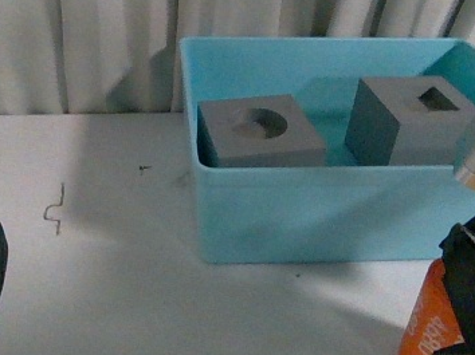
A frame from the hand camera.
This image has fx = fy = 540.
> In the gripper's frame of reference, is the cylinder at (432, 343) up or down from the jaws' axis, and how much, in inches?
8.4 in down
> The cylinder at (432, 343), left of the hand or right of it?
right
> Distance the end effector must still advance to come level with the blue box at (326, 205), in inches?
9.1 in
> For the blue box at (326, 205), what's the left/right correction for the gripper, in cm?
11.1 cm right
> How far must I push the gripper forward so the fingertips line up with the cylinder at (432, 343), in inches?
5.3 in
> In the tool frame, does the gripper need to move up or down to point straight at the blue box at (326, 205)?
down
